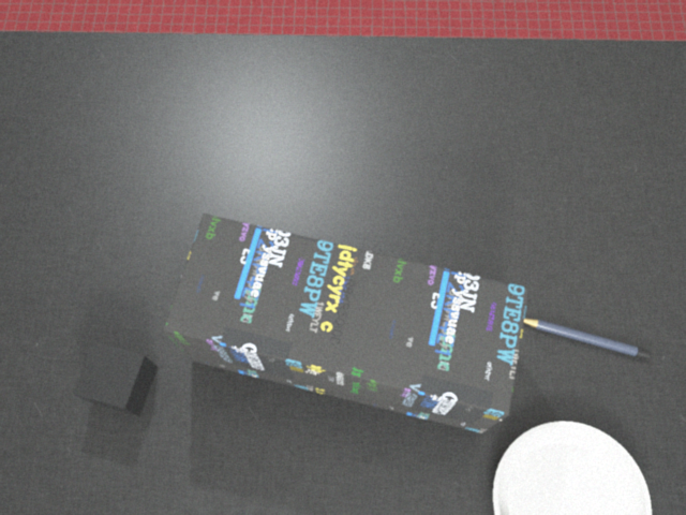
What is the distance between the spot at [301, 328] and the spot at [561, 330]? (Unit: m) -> 0.228 meters
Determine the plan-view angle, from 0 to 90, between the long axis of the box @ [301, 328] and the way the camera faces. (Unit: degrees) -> 76°
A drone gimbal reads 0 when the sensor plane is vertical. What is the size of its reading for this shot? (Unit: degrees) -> 69°
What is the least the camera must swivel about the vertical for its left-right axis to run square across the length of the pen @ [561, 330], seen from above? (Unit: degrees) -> 73°
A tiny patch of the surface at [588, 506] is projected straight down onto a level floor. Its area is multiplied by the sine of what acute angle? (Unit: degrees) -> 90°
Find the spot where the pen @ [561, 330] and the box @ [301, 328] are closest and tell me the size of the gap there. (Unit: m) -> 0.014 meters
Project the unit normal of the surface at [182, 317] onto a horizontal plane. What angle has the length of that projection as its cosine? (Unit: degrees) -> 90°
